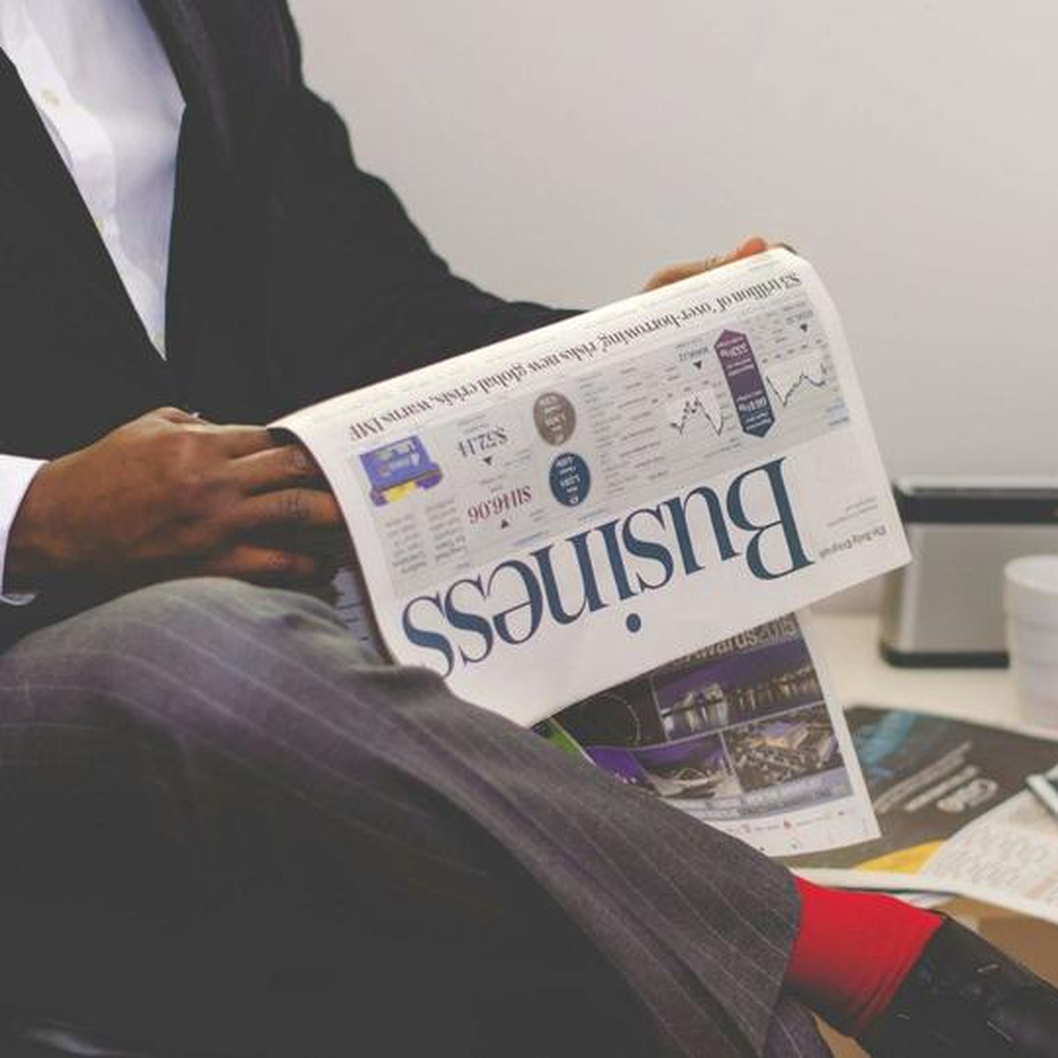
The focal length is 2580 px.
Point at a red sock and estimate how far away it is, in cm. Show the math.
Position in the image: (853, 953)
Edge pixels: (810, 1006), (898, 900)
Size in the image = √((898 - 810)² + (1006 - 900)²) = 138 px
True size ≈ 7.5 cm
Depth = focal length · true size / size in the image = 2580 · 7.5 / 138 = 140.2 cm
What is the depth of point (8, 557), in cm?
136.4
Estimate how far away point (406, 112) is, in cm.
182.8
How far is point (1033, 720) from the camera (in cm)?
180.4
